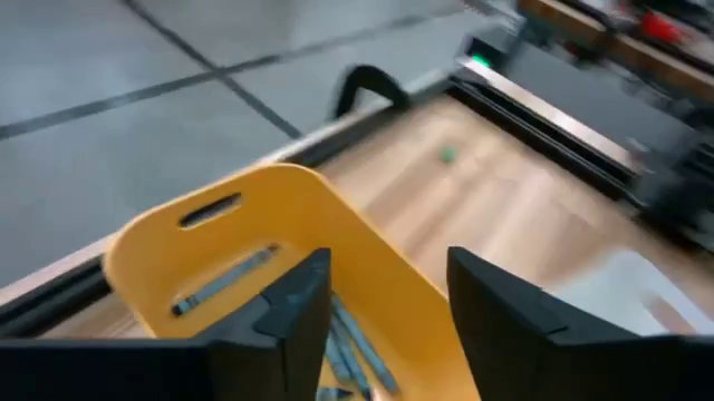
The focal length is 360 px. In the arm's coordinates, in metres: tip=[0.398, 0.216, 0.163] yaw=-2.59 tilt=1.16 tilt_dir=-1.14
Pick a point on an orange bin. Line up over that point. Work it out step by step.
Orange bin: pixel (279, 206)
Where the gripper would land: below the picture
Error right in the picture: about -0.042 m
Error up in the picture: about 0.134 m
Picture right, in the arm's axes = (cos(yaw), sin(yaw)) = (cos(-2.59), sin(-2.59)) = (-0.852, -0.524)
Picture up, in the arm's axes = (-sin(yaw), cos(yaw)) = (0.524, -0.852)
Move = error right * picture right + error up * picture up = -0.042 * (-0.852, -0.524) + 0.134 * (0.524, -0.852) = (0.106, -0.092) m
Target = tip + move = (0.398, 0.216) + (0.106, -0.092) = (0.504, 0.124) m
Distance to move = sqrt(0.106^2 + (-0.092)^2) = 0.140 m
Already lined up (within 0.02 m)? 0.140 >= 0.02, so no
